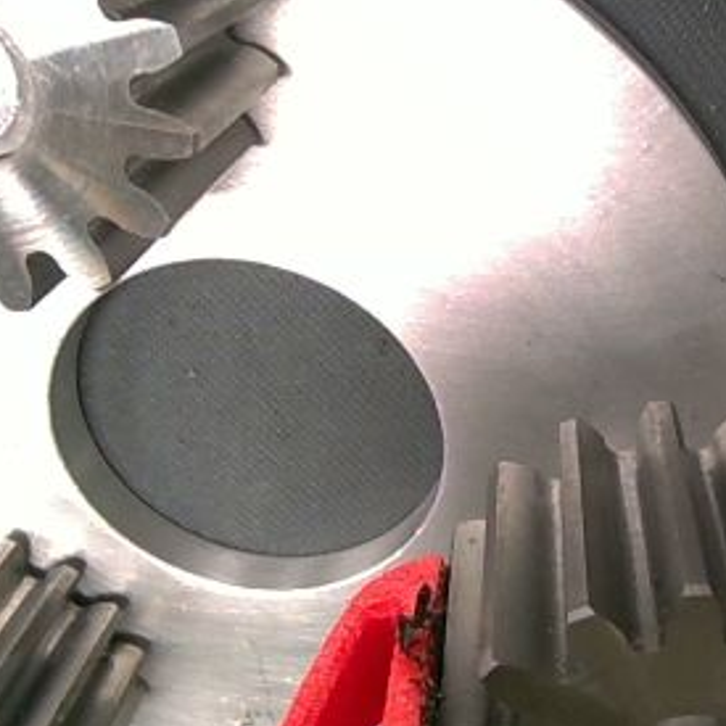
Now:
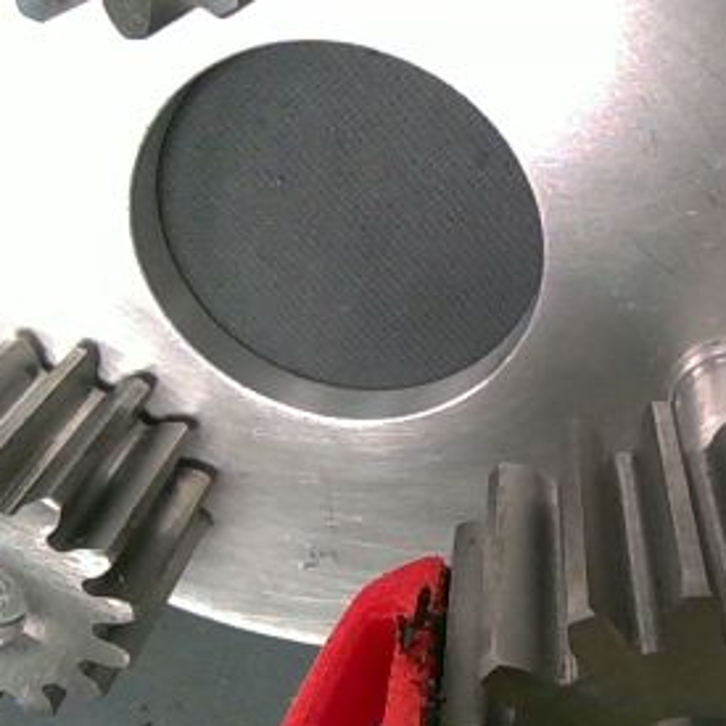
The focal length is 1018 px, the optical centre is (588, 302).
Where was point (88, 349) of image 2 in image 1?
[18, 540]
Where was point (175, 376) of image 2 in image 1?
[103, 559]
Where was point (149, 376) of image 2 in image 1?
[78, 561]
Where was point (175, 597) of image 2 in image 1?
out of view
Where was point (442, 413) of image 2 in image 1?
[360, 581]
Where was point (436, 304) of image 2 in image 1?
[350, 479]
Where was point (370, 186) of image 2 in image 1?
[279, 375]
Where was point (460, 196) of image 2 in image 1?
[364, 381]
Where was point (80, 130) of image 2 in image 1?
out of view
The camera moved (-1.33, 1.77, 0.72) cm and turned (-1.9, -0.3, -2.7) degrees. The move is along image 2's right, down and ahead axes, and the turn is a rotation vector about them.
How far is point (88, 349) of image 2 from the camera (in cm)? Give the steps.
Same point in image 1: (18, 540)
Lens distortion: too large to triangulate
Depth by eye ~ 12.9 cm
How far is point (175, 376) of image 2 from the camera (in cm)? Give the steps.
Same point in image 1: (103, 559)
Lens distortion: small
With the camera's turn undone = (103, 559) rotated by (1.9, 0.3, 2.7) degrees = (102, 500)
Disparity in y = 500 - 376 = 124 px
Pixels from centre = 500 - 302 = 198 px
Depth = (focal length * move down - pixels from centre * move ahead) / disparity = (1018 * 1.77 - 198 * 0.72) / 124 = (1801.86 - 142.56) / 124 = 1659.3 / 124 = 13.4 cm
